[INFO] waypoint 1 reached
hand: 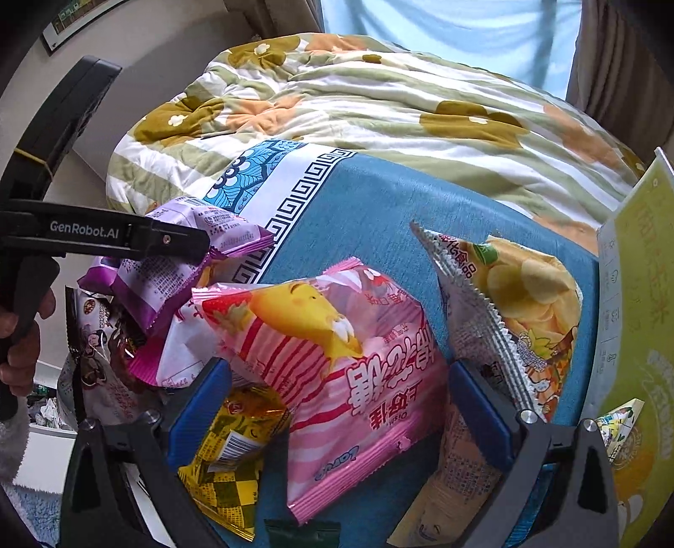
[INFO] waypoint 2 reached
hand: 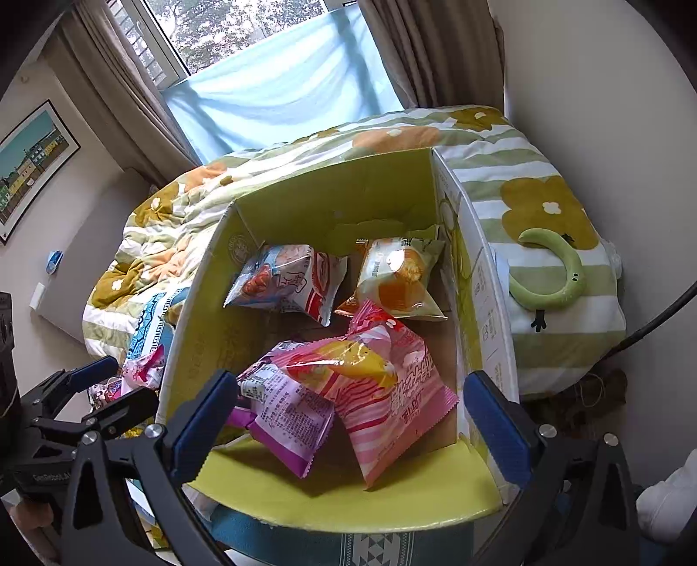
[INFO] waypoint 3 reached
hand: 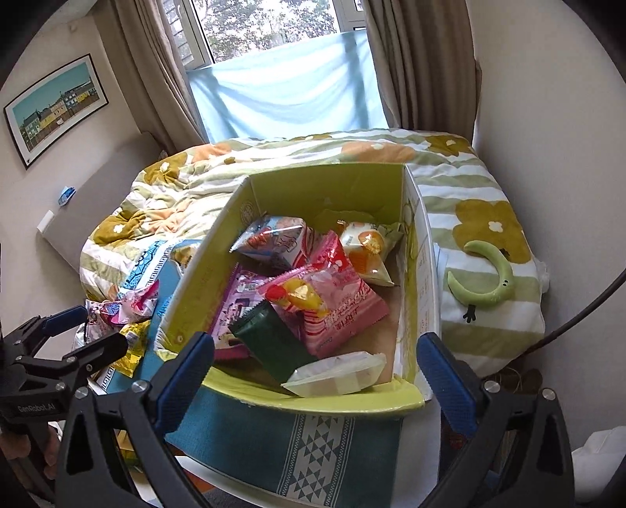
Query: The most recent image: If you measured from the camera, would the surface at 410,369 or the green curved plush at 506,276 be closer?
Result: the surface at 410,369
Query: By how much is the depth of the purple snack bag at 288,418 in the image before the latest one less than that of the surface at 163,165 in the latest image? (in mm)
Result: 999 mm
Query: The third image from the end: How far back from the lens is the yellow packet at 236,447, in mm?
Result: 119 mm
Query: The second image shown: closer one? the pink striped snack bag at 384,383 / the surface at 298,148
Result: the pink striped snack bag at 384,383
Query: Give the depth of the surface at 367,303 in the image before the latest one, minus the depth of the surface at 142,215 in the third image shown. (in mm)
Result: -762 mm
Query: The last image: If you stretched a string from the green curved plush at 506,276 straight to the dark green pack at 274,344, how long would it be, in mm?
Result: 552 mm
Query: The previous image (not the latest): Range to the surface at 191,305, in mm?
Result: 225 mm
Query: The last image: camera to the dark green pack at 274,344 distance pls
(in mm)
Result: 242 mm
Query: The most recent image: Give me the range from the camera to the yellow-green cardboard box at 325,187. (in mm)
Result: 378 mm
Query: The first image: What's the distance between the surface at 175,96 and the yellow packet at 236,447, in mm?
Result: 1113 mm
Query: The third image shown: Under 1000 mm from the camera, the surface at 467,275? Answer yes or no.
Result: yes
